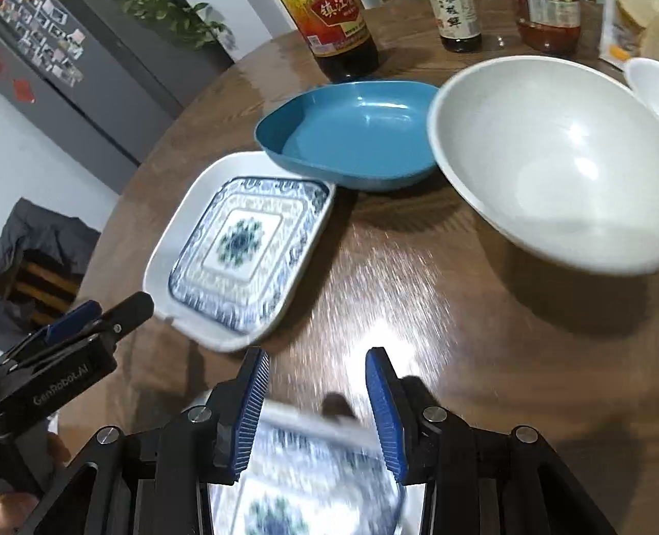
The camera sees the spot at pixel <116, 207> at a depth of 39 centimetres.
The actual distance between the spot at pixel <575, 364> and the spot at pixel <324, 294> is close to 14 centimetres.
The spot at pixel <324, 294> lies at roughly 18 centimetres from the camera.
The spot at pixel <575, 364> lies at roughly 11 centimetres from the camera.
